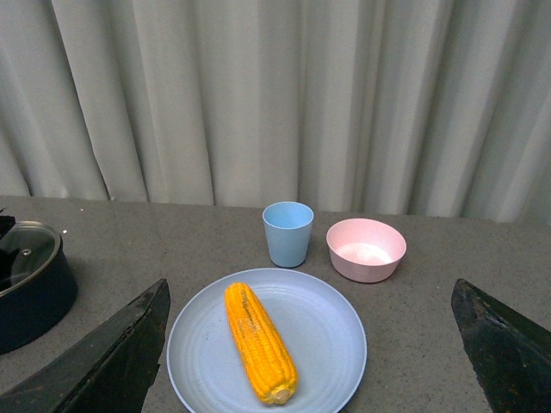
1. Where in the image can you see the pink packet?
No pink packet in view
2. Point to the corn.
(259,343)
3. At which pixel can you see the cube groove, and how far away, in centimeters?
Not in the image
